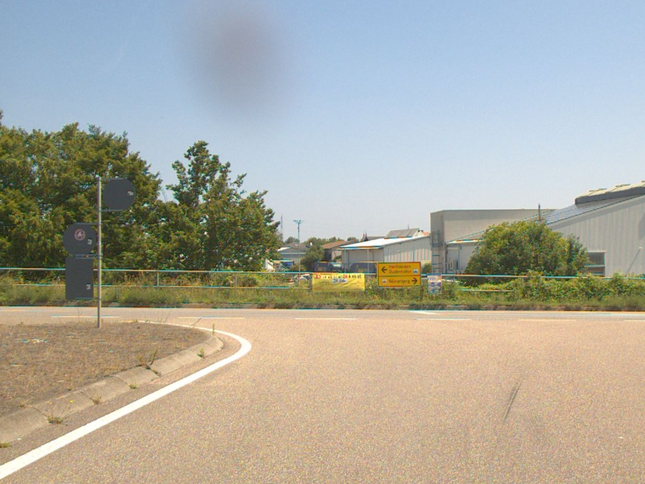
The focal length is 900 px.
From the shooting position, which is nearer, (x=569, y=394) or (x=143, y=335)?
(x=569, y=394)

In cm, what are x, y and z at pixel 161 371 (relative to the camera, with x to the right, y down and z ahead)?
(-196, 150, 1124)

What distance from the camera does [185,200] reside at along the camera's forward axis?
39470 millimetres

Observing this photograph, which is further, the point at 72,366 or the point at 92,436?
the point at 72,366

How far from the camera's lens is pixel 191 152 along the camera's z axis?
39.6m

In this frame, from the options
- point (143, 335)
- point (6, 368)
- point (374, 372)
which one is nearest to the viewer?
point (6, 368)

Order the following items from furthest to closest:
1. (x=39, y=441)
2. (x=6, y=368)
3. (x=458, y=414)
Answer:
(x=6, y=368) > (x=458, y=414) > (x=39, y=441)

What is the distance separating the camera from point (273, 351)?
1412cm

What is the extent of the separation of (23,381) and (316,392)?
10.0ft

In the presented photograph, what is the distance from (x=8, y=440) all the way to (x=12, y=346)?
587 cm

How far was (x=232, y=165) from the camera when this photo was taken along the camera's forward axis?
4153 centimetres

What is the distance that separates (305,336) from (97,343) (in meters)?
4.72

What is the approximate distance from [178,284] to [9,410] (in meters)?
29.4

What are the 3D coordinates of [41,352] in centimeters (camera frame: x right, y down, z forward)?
(-371, 139, 1234)

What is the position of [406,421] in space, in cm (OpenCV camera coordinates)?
(75, 152, 802)

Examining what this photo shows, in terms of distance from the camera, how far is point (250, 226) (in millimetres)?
40163

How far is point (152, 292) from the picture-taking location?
33.3 metres

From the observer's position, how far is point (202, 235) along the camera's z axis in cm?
3806

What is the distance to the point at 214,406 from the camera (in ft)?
29.3

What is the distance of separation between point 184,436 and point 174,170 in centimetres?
3346

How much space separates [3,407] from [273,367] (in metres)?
4.41

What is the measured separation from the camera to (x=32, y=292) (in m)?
32.9

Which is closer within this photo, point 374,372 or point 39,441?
point 39,441
